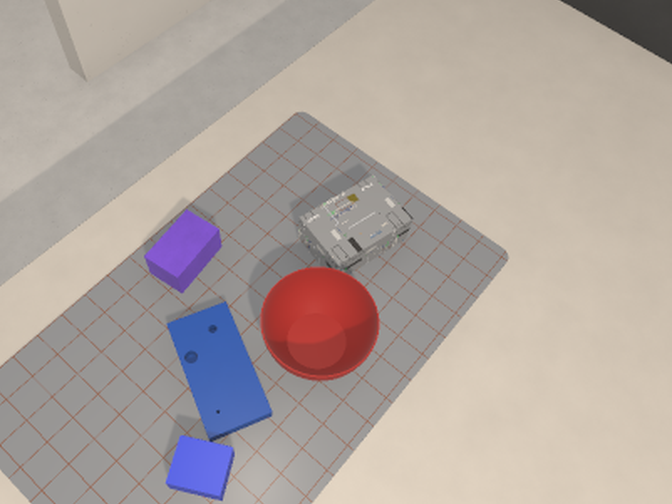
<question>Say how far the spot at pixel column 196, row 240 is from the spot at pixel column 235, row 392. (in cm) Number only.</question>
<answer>20</answer>
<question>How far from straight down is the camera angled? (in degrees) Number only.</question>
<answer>30</answer>
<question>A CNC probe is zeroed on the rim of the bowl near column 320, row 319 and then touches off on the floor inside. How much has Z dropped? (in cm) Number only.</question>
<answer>7</answer>
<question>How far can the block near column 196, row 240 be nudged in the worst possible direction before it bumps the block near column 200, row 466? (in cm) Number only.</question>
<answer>19</answer>
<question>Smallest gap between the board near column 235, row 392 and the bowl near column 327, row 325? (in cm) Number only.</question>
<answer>3</answer>
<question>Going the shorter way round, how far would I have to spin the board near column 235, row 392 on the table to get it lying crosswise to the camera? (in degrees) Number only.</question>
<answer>65</answer>
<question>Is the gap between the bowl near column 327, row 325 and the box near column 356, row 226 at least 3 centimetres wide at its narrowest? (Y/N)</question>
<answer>N</answer>
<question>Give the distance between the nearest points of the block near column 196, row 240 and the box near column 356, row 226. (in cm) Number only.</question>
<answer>11</answer>
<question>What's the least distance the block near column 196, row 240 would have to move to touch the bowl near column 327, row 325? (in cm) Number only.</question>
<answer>12</answer>
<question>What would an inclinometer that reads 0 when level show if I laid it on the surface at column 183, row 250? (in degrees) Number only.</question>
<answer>0</answer>
